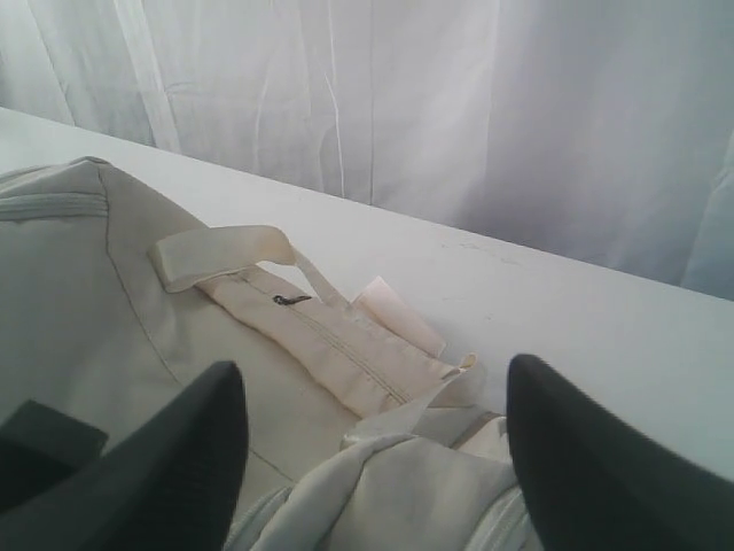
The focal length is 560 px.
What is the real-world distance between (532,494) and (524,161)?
639mm

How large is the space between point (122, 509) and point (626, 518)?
0.200 feet

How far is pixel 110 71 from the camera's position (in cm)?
98.7

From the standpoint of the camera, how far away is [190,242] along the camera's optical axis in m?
0.46

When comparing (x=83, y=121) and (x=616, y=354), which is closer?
(x=616, y=354)

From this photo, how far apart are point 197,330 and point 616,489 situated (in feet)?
1.34

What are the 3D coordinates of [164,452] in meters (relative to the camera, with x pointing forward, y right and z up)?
(0.083, -0.029, -0.030)

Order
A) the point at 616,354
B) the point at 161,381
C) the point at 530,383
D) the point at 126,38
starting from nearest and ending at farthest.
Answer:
1. the point at 530,383
2. the point at 161,381
3. the point at 616,354
4. the point at 126,38

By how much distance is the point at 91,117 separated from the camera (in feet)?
3.54

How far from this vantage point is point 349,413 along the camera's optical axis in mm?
414

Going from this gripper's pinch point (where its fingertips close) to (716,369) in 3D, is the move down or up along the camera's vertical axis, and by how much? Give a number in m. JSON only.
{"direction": "down", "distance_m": 0.079}

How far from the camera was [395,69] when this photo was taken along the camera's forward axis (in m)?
0.72

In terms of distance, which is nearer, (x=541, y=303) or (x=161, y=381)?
(x=161, y=381)

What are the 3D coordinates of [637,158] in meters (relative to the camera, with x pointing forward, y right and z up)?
(0.636, 0.303, 0.102)

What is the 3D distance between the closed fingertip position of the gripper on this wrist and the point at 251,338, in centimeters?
34.7

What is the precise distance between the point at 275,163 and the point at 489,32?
1.354 feet

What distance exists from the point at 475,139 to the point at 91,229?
0.47 metres

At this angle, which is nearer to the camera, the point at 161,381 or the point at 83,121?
the point at 161,381

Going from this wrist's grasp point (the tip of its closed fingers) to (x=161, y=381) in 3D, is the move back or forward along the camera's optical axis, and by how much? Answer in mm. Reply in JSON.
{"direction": "forward", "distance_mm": 286}

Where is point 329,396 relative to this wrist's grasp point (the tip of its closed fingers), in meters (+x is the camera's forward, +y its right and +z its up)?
(0.301, -0.029, -0.075)

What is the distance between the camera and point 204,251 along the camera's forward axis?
46.2 centimetres

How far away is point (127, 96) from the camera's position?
39.40 inches

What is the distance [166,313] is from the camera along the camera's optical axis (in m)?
0.44

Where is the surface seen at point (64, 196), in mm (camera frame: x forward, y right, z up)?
(391, -206, 37)

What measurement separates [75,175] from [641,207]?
590 mm

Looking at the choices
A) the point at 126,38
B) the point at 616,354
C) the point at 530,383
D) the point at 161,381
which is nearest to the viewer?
the point at 530,383

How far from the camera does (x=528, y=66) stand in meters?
0.63
